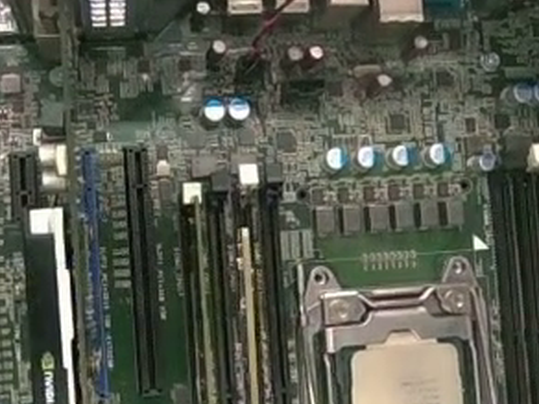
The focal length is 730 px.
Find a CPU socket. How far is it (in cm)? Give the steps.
Pixel: (401, 393)
Endpoints: (304, 400), (494, 384)
Apparent span = √((494 - 304)² + (400 - 384)²) = 191 px
Physical span ≈ 7.6 cm
Depth = focal length · physical span / apparent span = 730 · 7.6 / 191 = 29.0 cm
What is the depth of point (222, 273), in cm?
27.3
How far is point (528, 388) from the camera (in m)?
0.289
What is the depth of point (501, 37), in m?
0.297
